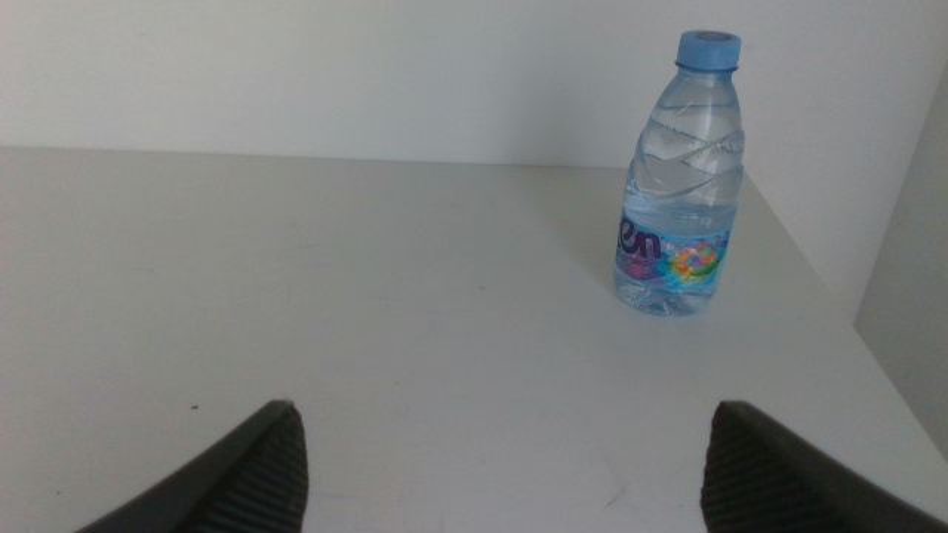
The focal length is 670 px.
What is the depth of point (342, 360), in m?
0.391
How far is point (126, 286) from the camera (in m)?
0.451
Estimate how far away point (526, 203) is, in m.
0.575
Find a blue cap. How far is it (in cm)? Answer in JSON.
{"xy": [708, 48], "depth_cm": 34.4}
